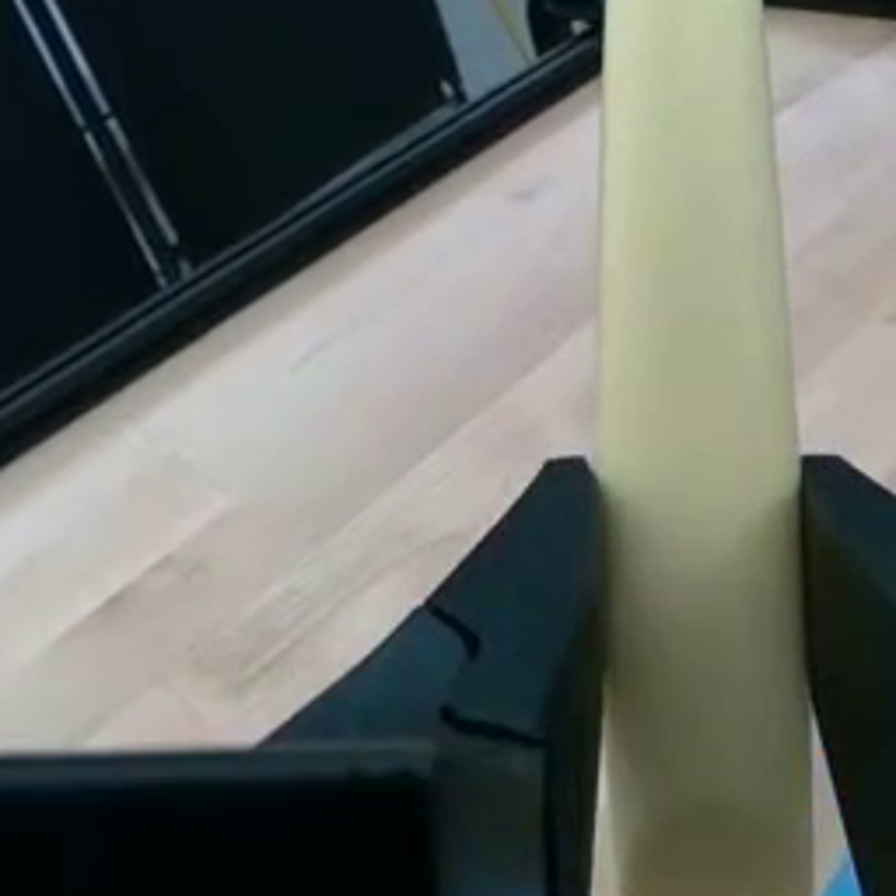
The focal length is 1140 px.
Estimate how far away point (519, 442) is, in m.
0.394
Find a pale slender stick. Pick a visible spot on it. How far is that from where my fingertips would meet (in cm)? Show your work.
Where the fingertips would meet: pixel (684, 497), depth ≈ 11.0 cm
Pale slender stick: pixel (698, 372), depth ≈ 10.2 cm
Forward = object depth - fingertip depth = 10.2 - 11.0 = -0.8 cm
Right of the fingertips ≈ 0.1 cm
Down from the fingertips ≈ -1.2 cm
Straight-line distance = sqrt(forward^2 + right^2 + down^2) = sqrt((-0.8)^2 + 0.1^2 + (-1.2)^2) = 1.4 cm
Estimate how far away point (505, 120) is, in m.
0.607
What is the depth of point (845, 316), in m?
0.409
